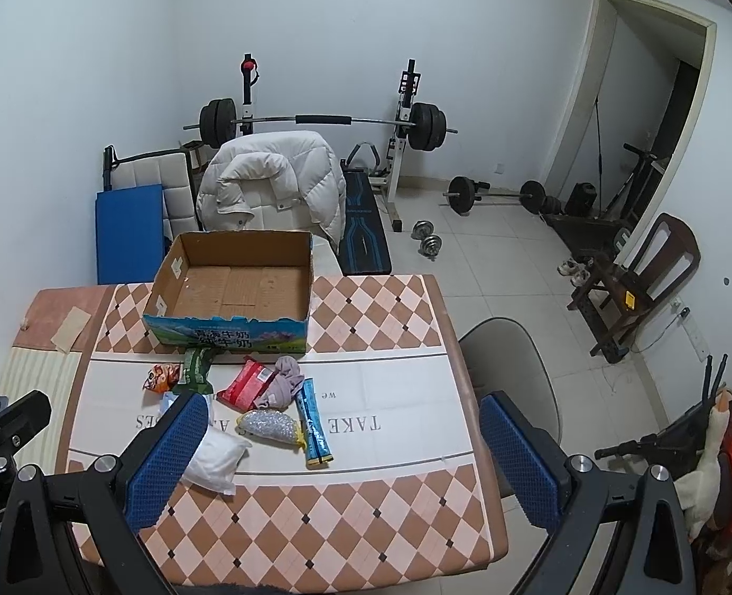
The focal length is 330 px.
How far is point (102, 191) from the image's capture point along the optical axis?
914 mm

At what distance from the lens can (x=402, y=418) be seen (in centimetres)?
56.9

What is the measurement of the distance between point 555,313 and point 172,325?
1.988 metres

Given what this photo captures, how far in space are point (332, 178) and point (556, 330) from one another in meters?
1.501

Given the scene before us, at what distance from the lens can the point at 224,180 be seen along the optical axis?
103.7cm

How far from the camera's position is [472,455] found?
1.738ft

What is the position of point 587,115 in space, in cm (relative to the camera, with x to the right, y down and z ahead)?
(189.4, -151.0, 193.1)

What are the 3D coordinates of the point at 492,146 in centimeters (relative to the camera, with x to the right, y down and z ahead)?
(101.9, -118.5, 224.0)

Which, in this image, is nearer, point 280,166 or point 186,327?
point 186,327

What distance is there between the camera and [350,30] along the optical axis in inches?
58.05

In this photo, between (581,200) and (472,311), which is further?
(581,200)

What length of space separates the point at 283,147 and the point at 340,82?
3.437ft

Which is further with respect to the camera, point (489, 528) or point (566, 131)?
point (566, 131)

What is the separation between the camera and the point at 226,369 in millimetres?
584

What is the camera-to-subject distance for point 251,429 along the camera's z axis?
497mm

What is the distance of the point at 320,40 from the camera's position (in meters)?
1.506

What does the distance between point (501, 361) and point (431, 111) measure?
159.8 centimetres

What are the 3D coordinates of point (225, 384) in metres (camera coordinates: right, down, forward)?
(-0.265, 0.167, 0.564)

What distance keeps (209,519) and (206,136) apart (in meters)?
1.825

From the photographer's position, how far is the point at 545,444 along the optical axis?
0.264ft

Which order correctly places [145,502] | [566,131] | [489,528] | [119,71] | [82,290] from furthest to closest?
[566,131] → [119,71] → [82,290] → [489,528] → [145,502]

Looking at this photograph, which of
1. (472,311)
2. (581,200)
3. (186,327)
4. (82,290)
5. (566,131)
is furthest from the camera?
(581,200)

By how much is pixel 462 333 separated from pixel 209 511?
140.8 cm
